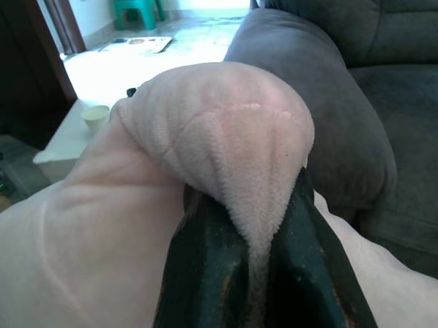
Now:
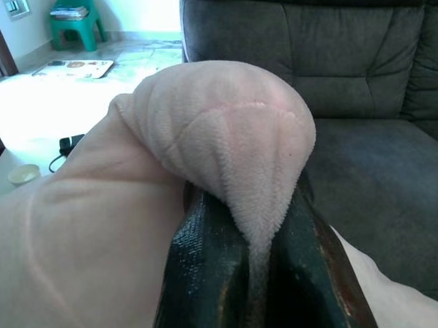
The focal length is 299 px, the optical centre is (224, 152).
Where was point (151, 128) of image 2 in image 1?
moved
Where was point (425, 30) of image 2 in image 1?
out of view
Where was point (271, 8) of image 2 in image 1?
out of view
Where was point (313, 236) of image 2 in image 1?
on the gripper
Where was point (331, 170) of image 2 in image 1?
[434, 107]
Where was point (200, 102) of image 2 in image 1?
moved
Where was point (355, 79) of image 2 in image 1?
out of view
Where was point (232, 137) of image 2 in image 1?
moved
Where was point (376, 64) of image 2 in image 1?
out of view
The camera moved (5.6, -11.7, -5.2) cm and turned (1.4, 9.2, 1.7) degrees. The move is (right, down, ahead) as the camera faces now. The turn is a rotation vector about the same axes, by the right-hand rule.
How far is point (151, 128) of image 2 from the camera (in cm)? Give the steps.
Same point in image 1: it moved, so can't triangulate
Depth ≈ 8.3 cm
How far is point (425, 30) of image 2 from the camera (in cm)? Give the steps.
Same point in image 1: out of view, so can't triangulate
Depth ≈ 84.8 cm
